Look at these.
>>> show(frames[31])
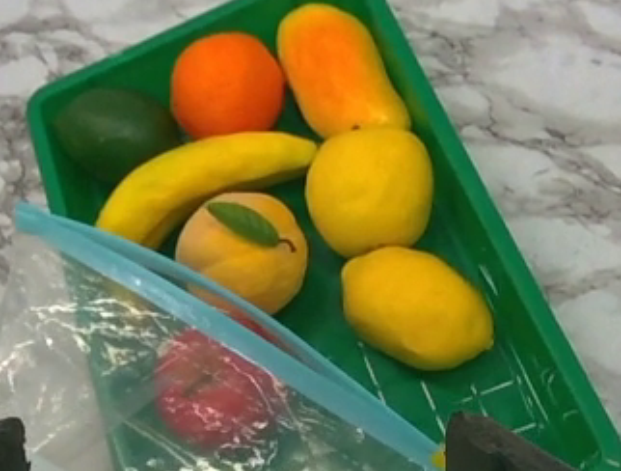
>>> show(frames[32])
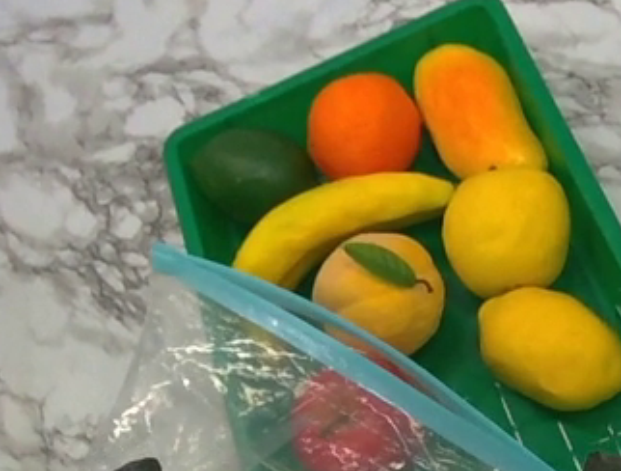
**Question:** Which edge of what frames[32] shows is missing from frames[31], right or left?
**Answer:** left

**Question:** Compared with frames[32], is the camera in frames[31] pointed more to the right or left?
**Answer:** right

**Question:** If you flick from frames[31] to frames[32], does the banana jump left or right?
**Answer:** right

